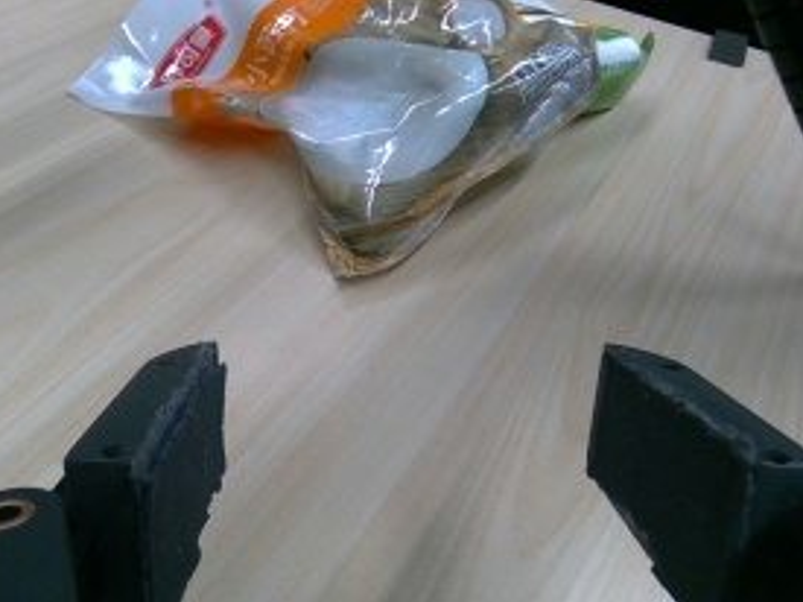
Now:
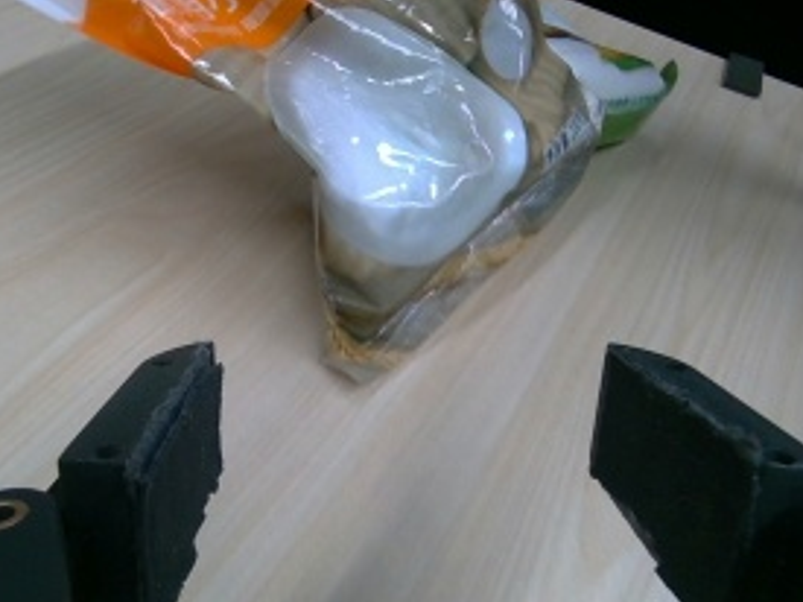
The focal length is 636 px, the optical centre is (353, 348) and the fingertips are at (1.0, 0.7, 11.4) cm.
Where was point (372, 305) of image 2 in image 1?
[361, 222]
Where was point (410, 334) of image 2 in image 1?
[405, 242]
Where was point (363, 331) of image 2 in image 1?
[361, 247]
